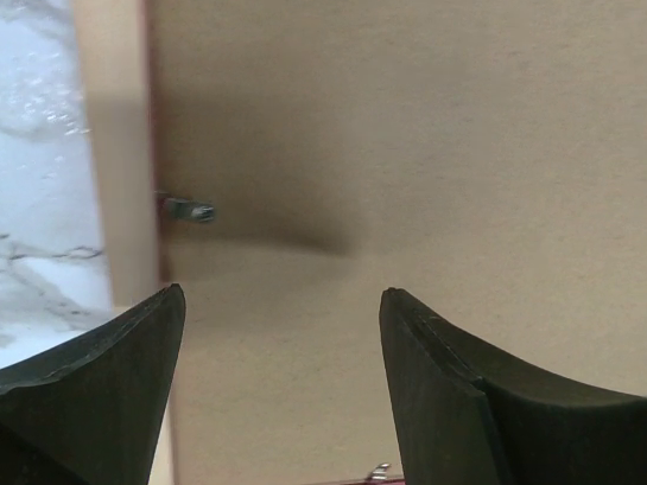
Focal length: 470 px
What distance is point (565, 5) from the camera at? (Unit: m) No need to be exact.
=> 0.14 metres
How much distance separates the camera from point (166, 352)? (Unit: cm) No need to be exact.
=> 12 centimetres
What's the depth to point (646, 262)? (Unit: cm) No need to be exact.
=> 21 centimetres
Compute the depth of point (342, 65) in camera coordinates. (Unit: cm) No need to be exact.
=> 14 centimetres
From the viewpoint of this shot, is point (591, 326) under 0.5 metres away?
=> Yes
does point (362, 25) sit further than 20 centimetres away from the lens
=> No
